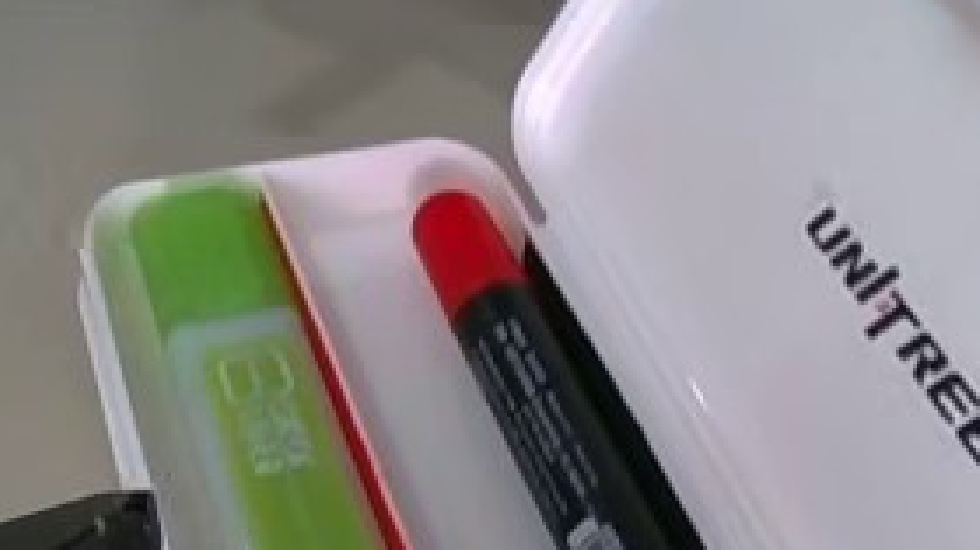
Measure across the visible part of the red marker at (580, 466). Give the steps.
True span ≈ 1.6 cm
Edges: (533, 493), (612, 449)
Apparent span = √((612 - 533)² + (493 - 449)²) = 90 px
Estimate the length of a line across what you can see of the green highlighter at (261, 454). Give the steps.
True span ≈ 2.3 cm
Edges: (203, 474), (336, 430)
Apparent span = √((336 - 203)² + (474 - 430)²) = 140 px
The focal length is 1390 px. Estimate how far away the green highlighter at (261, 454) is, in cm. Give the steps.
Distance from the camera = focal length · true span / apparent span = 1390 · 2.3 / 140 = 22.8 cm
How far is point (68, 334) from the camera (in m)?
0.266
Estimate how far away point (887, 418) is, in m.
0.214
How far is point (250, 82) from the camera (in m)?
0.322
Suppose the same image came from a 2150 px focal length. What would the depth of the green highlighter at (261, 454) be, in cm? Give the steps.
Distance from the camera = focal length · true span / apparent span = 2150 · 2.3 / 140 = 35.3 cm
